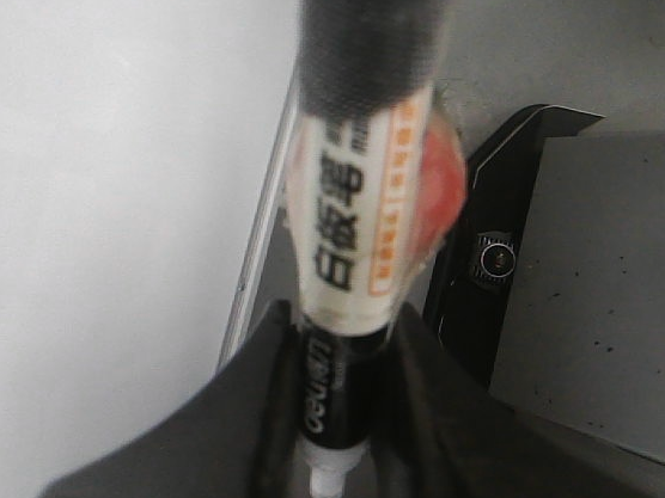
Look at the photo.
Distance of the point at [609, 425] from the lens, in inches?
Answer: 22.7 in
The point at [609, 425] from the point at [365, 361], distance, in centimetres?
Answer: 56.1 cm
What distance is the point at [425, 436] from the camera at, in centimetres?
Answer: 7.9 cm
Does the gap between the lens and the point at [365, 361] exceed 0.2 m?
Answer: No
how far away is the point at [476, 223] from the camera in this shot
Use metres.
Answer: 0.892 m
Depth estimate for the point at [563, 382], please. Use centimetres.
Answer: 66.0 cm
